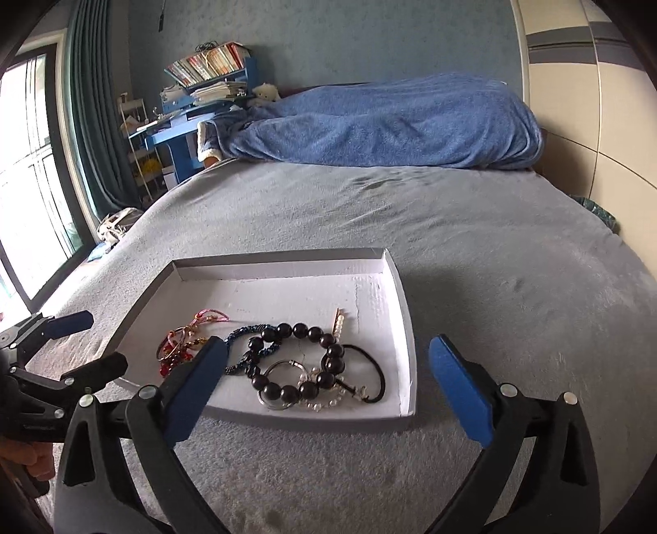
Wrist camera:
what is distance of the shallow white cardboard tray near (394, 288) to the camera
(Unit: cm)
About 23.3 cm.
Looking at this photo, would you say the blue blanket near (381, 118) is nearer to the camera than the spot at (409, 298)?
No.
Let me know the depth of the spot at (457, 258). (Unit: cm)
About 31.2 cm.
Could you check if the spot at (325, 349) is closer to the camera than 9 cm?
No.
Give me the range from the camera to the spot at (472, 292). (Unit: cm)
About 25.5 cm.
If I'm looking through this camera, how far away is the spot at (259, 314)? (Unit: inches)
About 10.3 in.
